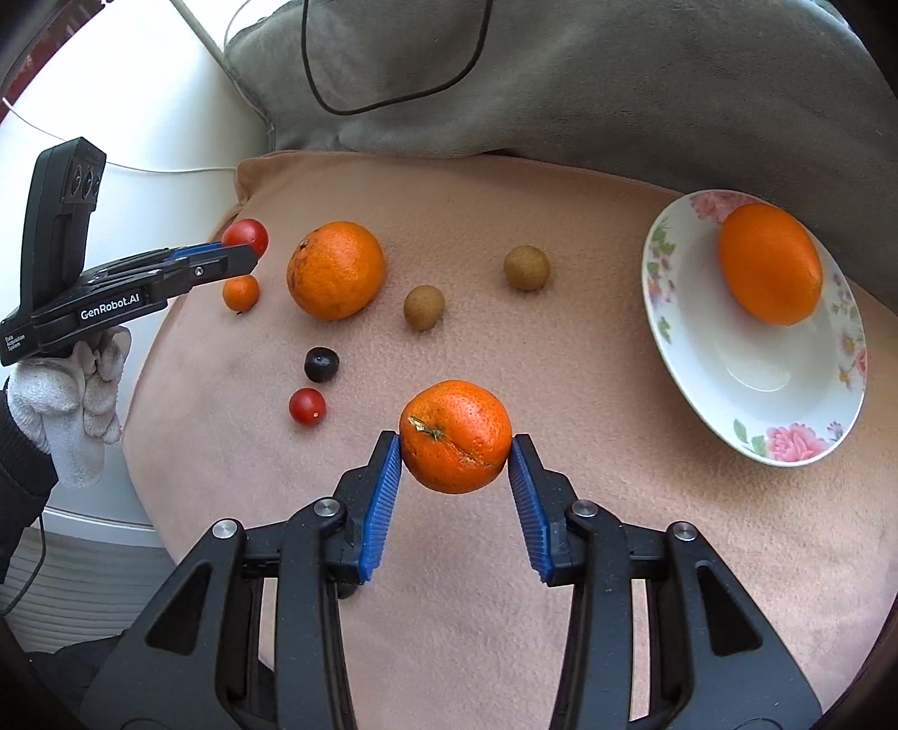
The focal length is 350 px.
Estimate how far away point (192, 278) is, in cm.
14.0
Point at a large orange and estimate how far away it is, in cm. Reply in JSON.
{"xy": [453, 427], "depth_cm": 10.6}
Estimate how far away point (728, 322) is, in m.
0.15
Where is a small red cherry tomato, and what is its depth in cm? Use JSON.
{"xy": [307, 404], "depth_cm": 20.2}
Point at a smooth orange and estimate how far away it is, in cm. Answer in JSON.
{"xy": [338, 267], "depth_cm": 20.3}
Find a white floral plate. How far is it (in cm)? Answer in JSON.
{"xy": [709, 341], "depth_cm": 15.5}
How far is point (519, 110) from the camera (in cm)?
17.5
